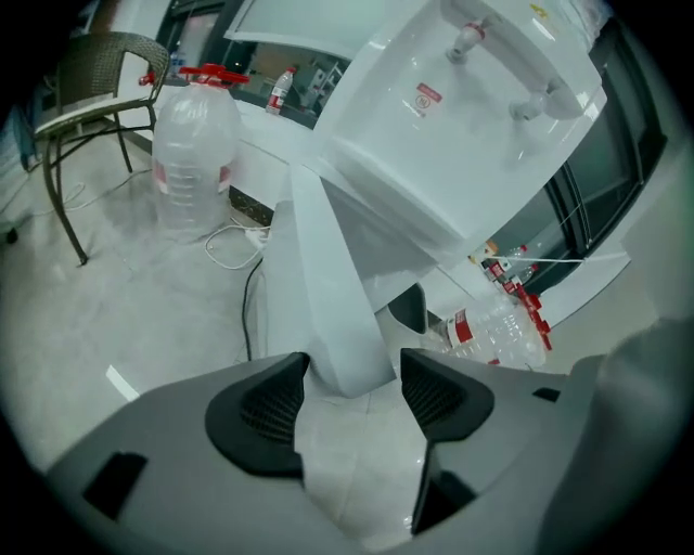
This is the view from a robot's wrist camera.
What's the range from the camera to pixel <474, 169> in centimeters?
~17.2 cm
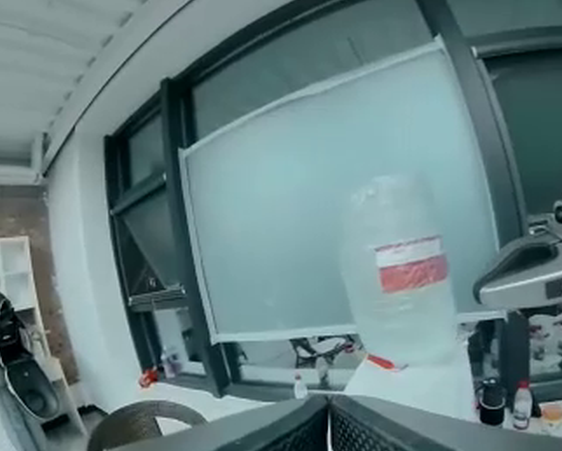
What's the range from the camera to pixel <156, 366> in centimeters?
~199.6 cm
